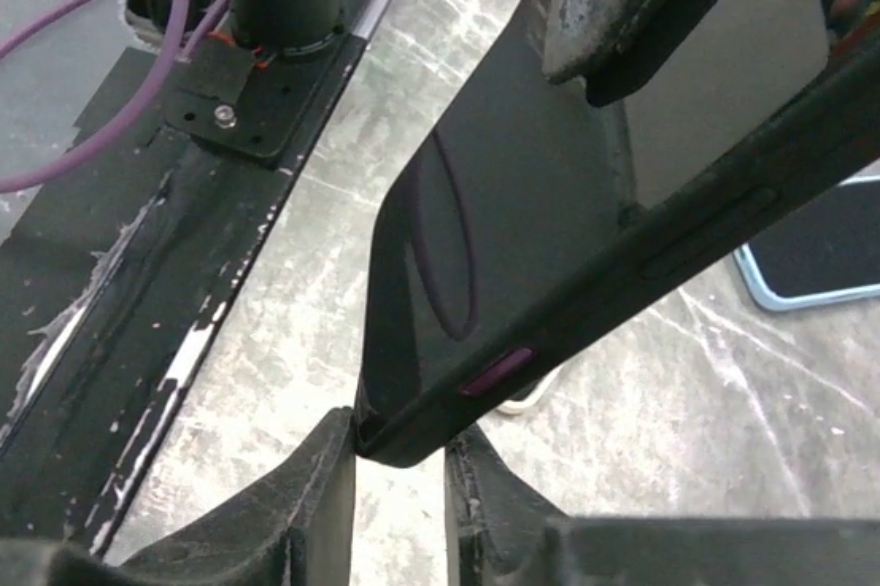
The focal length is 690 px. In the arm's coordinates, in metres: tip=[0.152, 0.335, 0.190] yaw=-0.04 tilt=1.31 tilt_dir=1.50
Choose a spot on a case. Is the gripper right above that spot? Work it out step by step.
Case: pixel (540, 205)
Spot straight below the gripper: (405, 431)
Gap right in the picture: about 0.014 m
Gap up in the picture: about 0.016 m
Picture right, in the arm's axes = (cos(yaw), sin(yaw)) = (cos(-0.04), sin(-0.04)) = (0.999, -0.040)
Picture up, in the arm's axes = (-sin(yaw), cos(yaw)) = (0.040, 0.999)
Move = gap right * picture right + gap up * picture up = 0.014 * (0.999, -0.040) + 0.016 * (0.040, 0.999) = (0.015, 0.015) m
New position = tip + move = (0.152, 0.335) + (0.015, 0.015) = (0.167, 0.350) m
Length of the move = sqrt(0.015^2 + 0.015^2) = 0.021 m
Lined up (within 0.02 m)? 0.021 >= 0.02, so no
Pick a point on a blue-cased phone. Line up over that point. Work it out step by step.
Blue-cased phone: pixel (858, 240)
Spot straight below the gripper: (405, 431)
Gap right in the picture: about 0.279 m
Gap up in the picture: about 0.182 m
Picture right, in the arm's axes = (cos(yaw), sin(yaw)) = (cos(-0.04), sin(-0.04)) = (0.999, -0.040)
Picture up, in the arm's axes = (-sin(yaw), cos(yaw)) = (0.040, 0.999)
Move = gap right * picture right + gap up * picture up = 0.279 * (0.999, -0.040) + 0.182 * (0.040, 0.999) = (0.286, 0.171) m
New position = tip + move = (0.152, 0.335) + (0.286, 0.171) = (0.438, 0.506) m
Length of the move = sqrt(0.286^2 + 0.171^2) = 0.333 m
Already lined up (within 0.02 m)? 0.333 >= 0.02, so no
